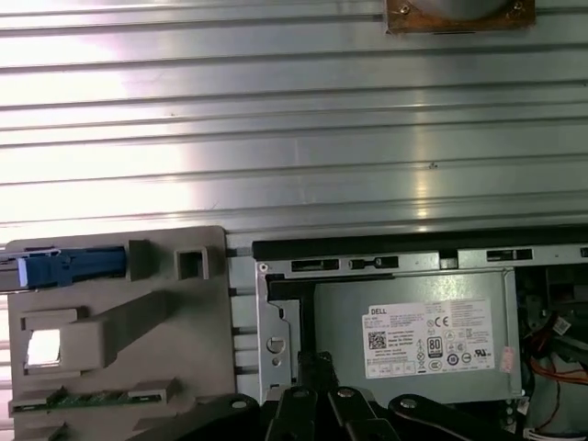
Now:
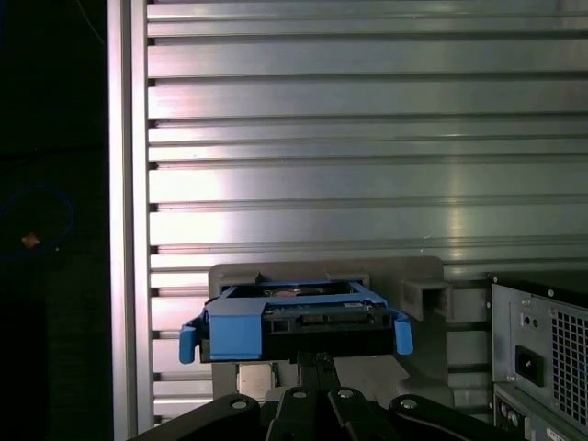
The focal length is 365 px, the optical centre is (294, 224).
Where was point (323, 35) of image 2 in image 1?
[112, 27]
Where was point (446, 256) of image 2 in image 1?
[229, 226]
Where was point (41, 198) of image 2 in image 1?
out of view
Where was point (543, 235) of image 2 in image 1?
[322, 203]
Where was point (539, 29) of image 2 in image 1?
[312, 14]
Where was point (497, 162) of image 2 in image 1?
[276, 136]
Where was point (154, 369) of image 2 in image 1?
out of view
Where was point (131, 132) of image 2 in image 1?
out of view
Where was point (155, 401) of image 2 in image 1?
out of view
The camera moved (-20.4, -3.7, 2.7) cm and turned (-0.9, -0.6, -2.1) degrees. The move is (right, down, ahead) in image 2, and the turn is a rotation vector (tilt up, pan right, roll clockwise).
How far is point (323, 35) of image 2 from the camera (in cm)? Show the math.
In image 1: (112, 27)
Lens distortion: small
With the camera's turn undone = (112, 27) rotated by (0.9, 0.6, 2.1) degrees = (123, 14)
Shift in x = 123 - 323 = -200 px
Pixels from centre = 123 - 294 = -171 px
Depth = (focal length * move right - pixels from centre * move ahead) / shift = (365 * (-20.4) - (-171) * 2.7) / (-200) = (-7446 - (-461.7)) / (-200) = -6984.3 / (-200) = 34.9 cm
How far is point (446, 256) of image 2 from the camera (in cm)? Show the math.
In image 1: (229, 226)
Lens distortion: small
With the camera's turn undone = (229, 226) rotated by (0.9, 0.6, 2.1) degrees = (233, 218)
Shift in x = 233 - 446 = -213 px
Pixels from centre = 233 - 294 = -61 px
Depth = (focal length * move right - pixels from centre * move ahead) / shift = (365 * (-20.4) - (-61) * 2.7) / (-213) = (-7446 - (-164.7)) / (-213) = -7281.3 / (-213) = 34.2 cm
